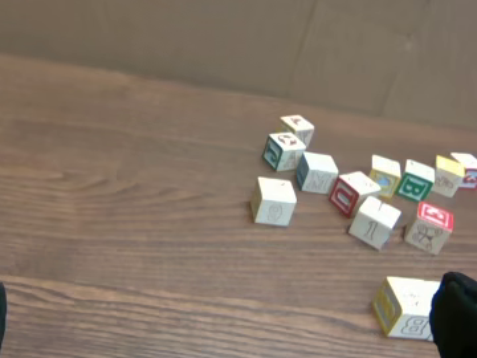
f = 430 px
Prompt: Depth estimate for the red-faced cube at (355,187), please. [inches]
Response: about 15.7 in

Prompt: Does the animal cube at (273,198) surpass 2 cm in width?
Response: yep

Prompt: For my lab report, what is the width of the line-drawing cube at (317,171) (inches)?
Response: about 1.5 in

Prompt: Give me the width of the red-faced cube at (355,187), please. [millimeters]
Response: about 40 mm

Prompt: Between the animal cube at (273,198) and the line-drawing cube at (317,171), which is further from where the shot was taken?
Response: the line-drawing cube

